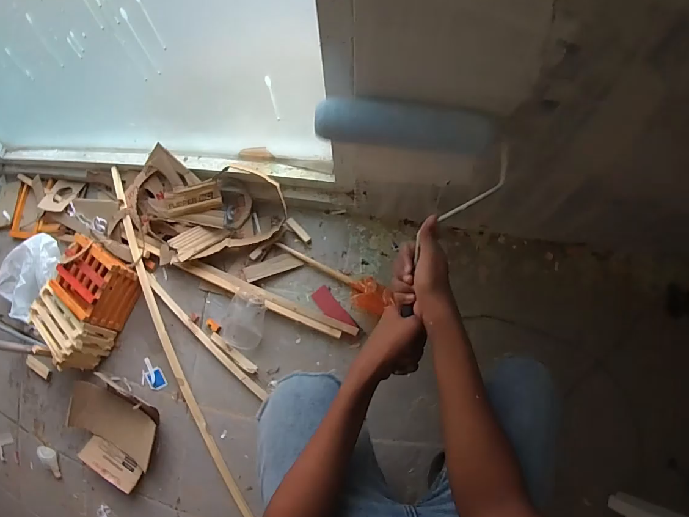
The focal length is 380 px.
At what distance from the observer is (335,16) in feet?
1.133

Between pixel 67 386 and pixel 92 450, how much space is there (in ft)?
0.617

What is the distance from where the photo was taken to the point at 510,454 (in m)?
0.354

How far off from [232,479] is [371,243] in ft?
2.119

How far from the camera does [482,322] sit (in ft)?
2.654

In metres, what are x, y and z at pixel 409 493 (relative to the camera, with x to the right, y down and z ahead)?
(0.150, 0.545, 0.731)

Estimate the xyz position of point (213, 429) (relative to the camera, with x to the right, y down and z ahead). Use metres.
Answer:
(-0.295, 0.396, 0.758)

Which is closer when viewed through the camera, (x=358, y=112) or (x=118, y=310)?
(x=358, y=112)

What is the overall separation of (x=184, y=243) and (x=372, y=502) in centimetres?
66.9

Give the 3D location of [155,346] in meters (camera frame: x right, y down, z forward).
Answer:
(-0.458, 0.223, 0.814)

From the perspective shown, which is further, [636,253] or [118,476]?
[636,253]

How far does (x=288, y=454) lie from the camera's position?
1.485 feet

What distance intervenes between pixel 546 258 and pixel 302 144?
2.118 feet

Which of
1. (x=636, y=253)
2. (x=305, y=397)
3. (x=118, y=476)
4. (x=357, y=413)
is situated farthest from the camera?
(x=636, y=253)

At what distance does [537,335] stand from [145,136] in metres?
1.060

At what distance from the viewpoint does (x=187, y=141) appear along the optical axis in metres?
0.774

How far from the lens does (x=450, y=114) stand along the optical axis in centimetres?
43.8

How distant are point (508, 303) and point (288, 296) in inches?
20.13

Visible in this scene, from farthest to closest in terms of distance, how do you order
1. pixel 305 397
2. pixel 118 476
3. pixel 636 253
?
pixel 636 253, pixel 118 476, pixel 305 397

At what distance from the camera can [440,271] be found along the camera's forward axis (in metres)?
0.428

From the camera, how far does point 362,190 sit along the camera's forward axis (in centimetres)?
75.2

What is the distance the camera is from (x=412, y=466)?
0.739 meters
